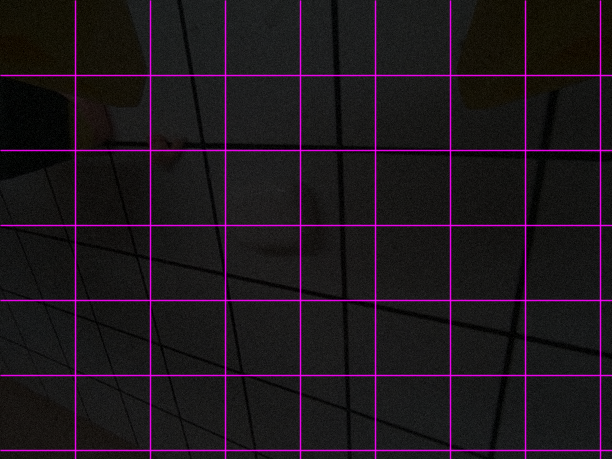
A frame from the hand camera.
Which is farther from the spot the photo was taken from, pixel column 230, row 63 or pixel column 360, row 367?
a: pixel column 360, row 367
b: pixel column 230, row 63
a

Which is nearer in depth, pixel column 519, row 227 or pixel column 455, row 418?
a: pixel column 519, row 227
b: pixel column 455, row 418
a

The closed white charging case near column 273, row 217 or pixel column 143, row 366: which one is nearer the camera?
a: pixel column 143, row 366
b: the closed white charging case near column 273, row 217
b

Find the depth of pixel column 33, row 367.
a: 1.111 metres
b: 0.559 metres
b

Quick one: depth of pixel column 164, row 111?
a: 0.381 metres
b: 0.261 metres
b

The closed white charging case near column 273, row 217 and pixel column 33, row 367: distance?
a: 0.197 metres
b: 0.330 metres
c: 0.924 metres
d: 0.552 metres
d

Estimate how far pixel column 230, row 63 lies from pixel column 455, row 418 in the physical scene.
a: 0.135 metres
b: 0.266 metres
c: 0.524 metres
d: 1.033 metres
b

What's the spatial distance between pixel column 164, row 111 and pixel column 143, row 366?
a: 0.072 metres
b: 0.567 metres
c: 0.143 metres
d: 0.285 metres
d

